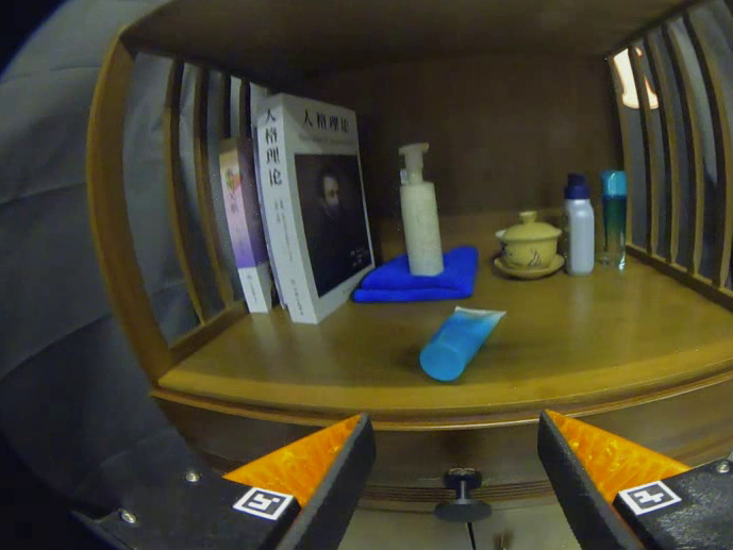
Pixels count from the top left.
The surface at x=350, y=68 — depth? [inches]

18.3 in

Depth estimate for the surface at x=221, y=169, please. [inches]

14.9 in

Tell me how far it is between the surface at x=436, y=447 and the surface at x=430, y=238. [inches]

11.2 in

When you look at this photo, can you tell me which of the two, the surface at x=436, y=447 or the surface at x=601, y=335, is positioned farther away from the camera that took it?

The surface at x=601, y=335

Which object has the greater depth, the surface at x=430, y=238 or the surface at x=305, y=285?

The surface at x=430, y=238

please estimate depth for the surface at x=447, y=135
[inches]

18.5 in

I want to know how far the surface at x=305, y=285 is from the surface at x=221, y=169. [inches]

7.7 in

